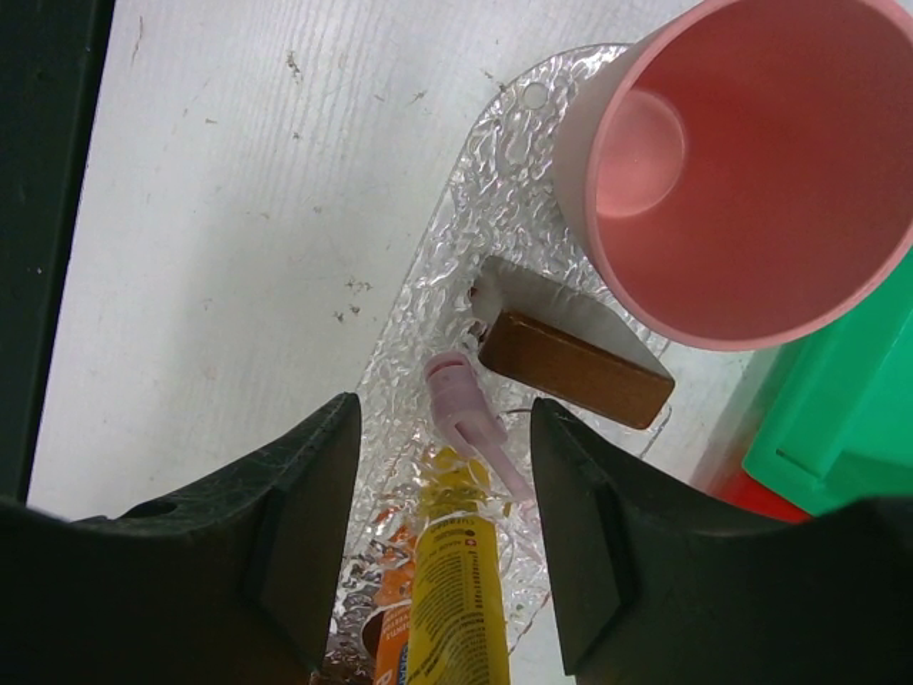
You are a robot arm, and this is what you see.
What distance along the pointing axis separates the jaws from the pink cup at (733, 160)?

Around 0.09 m

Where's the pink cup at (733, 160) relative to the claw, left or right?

Right

